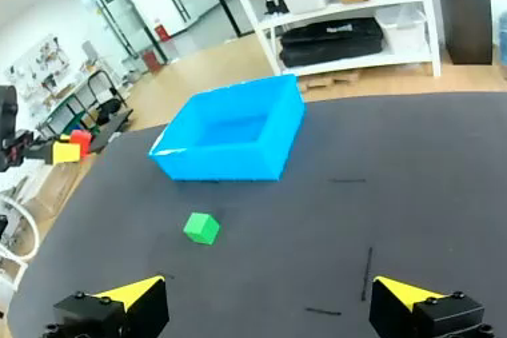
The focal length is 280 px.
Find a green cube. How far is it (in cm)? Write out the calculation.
Pixel: (203, 227)
Edges: (187, 220), (217, 235)
Span in pixels = sqrt((217 - 187)^2 + (235 - 220)^2) = 34 px
Physical span: about 4.4 cm
Distance from the camera = focal length * physical span / span in pixels = 280 * 4.4 / 34 = 36.2 cm
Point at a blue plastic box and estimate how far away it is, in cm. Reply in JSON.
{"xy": [232, 132], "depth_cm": 51.0}
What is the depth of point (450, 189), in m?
0.278
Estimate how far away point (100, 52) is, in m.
3.760
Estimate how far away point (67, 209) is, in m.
0.621
